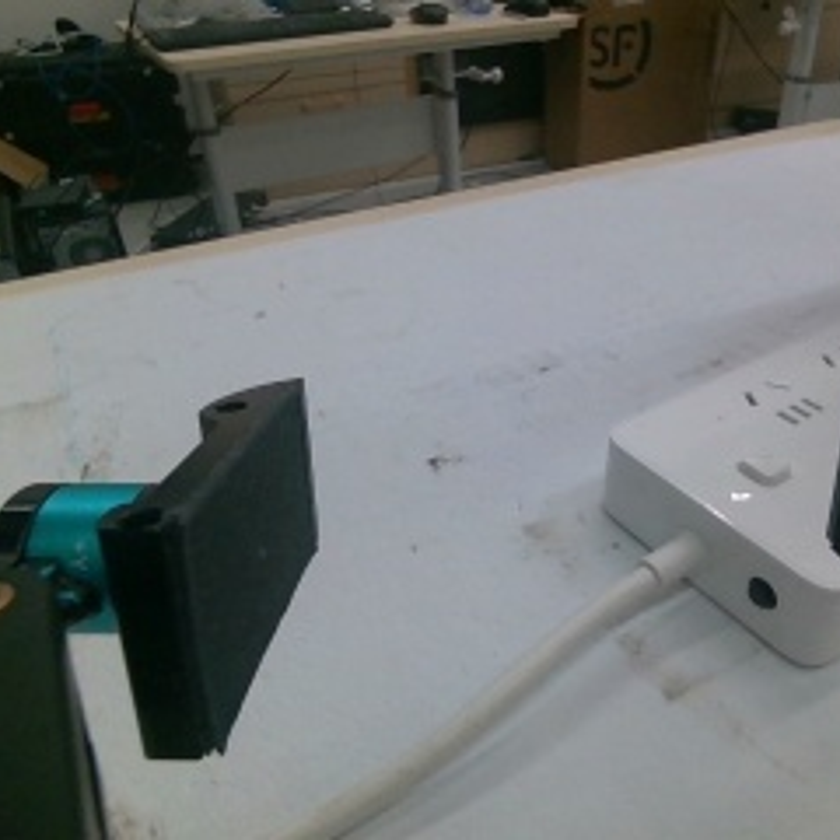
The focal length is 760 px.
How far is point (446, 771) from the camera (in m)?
0.180
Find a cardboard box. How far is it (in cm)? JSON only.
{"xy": [638, 71], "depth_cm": 265.0}
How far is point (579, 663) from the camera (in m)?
0.204
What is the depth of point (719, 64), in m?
2.768
